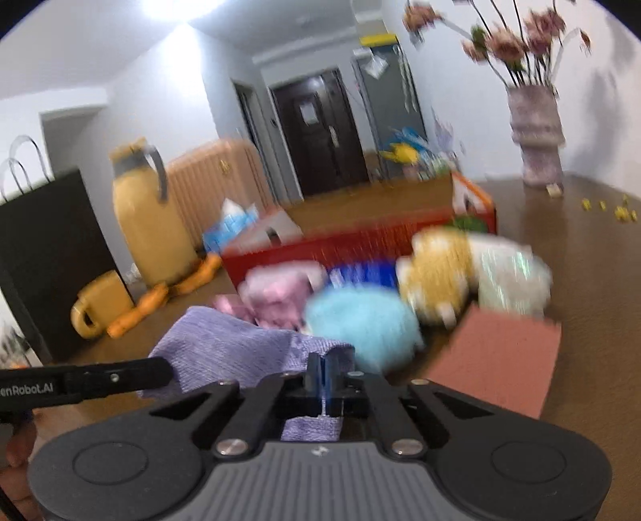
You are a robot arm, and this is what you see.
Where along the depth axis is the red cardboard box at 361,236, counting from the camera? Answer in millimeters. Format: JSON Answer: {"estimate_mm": 313}
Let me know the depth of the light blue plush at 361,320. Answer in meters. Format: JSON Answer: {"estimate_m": 0.210}
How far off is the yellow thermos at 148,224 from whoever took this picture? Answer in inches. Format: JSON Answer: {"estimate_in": 20.7}
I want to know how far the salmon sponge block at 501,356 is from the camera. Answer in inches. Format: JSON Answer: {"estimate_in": 5.8}
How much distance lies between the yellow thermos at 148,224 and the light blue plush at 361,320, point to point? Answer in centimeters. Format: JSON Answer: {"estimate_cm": 52.1}
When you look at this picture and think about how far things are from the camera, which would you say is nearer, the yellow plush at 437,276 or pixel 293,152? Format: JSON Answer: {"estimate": "yellow plush at 437,276"}
